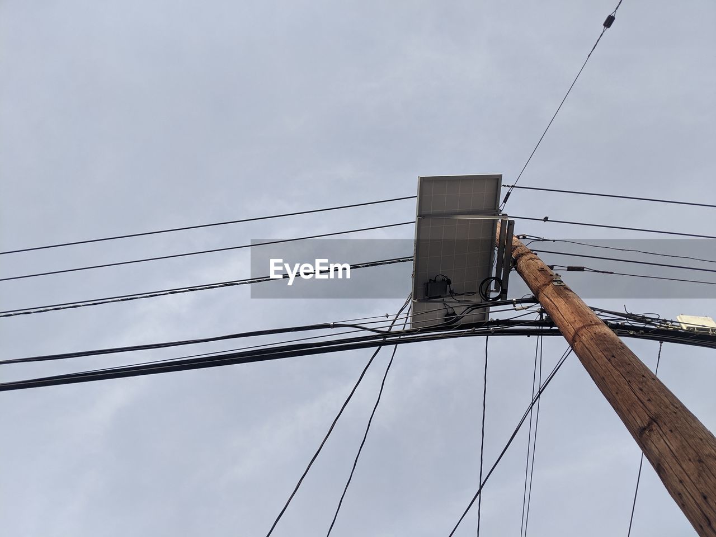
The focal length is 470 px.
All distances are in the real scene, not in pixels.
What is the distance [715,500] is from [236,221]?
6.98 m

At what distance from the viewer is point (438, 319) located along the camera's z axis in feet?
22.1

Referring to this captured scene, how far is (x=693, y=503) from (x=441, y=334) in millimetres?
3618

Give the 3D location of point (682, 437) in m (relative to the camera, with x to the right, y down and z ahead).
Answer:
(1.95, 1.02, 2.80)

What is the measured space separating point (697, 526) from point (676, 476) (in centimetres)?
26

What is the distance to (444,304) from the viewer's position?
673 cm

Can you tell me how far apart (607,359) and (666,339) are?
3.31 m

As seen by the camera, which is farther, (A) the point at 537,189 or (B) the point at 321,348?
(A) the point at 537,189

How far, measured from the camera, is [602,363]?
11.8ft

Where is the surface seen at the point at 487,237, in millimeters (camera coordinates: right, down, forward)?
(1841, -441, 6621)

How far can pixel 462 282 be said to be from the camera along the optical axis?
6793 mm

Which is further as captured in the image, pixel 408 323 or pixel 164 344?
pixel 408 323

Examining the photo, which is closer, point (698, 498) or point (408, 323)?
point (698, 498)

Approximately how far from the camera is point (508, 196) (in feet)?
22.2

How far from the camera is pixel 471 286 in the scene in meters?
6.82

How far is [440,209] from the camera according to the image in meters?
6.39

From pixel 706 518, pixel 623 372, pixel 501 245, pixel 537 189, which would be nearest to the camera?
pixel 706 518

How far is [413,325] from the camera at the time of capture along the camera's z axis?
6.75 m

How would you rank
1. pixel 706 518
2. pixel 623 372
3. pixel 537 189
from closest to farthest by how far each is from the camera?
pixel 706 518 → pixel 623 372 → pixel 537 189

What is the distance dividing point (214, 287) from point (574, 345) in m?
4.95

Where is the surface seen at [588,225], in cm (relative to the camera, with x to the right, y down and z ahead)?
(384, -72, 776)

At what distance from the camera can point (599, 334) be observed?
3885 millimetres

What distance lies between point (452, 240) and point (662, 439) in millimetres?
4026
